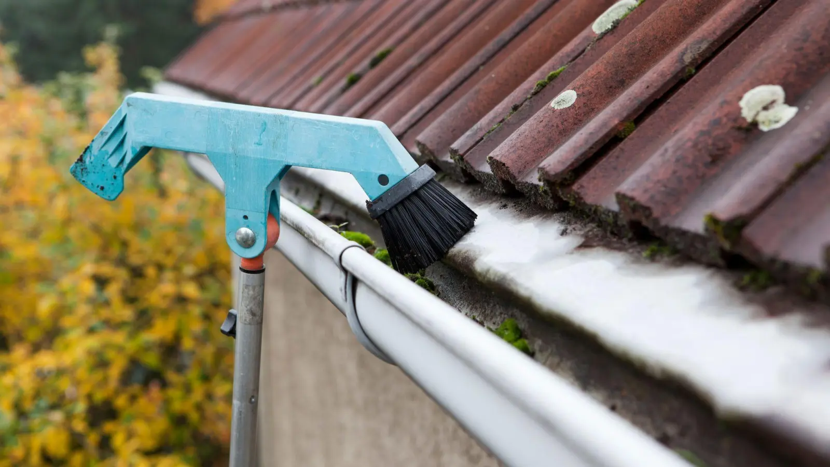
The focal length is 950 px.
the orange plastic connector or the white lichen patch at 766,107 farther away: orange plastic connector
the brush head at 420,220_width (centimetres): 8.7
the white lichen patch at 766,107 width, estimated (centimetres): 4.0
